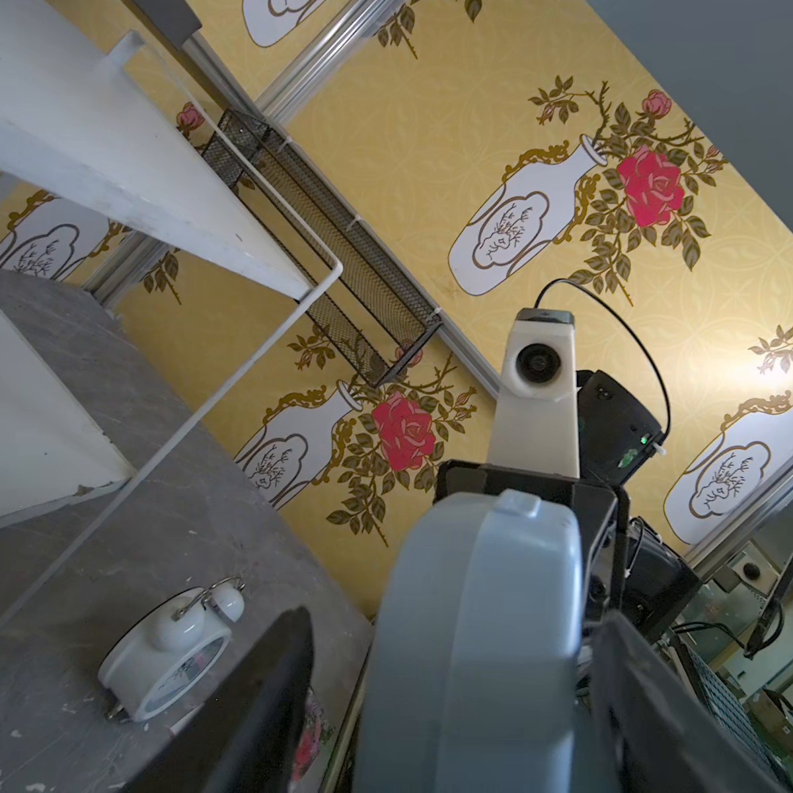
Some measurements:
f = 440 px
Measured along the approach axis, the fingertips are short of the white twin-bell alarm clock by 144 millimeters.
Before approaching the white twin-bell alarm clock, the arm must first move 210 millimeters left and 230 millimeters down.
